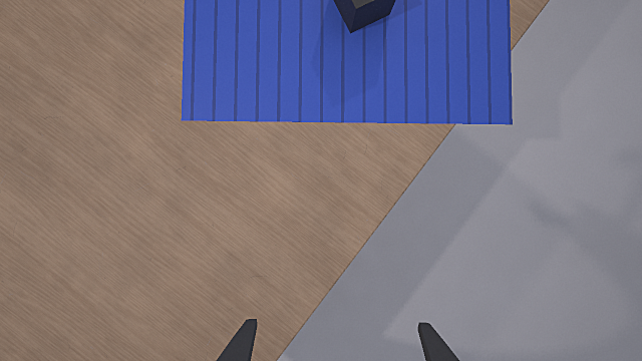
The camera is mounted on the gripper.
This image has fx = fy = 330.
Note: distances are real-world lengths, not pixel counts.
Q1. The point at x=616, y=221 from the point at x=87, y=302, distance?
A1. 54.4 inches

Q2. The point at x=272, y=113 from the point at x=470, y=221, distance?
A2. 34.2 inches

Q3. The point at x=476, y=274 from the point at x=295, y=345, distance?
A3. 23.7 inches

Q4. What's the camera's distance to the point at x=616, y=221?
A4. 41.8 inches

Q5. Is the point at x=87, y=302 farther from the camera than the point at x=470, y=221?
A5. no

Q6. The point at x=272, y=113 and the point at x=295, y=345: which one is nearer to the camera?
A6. the point at x=272, y=113

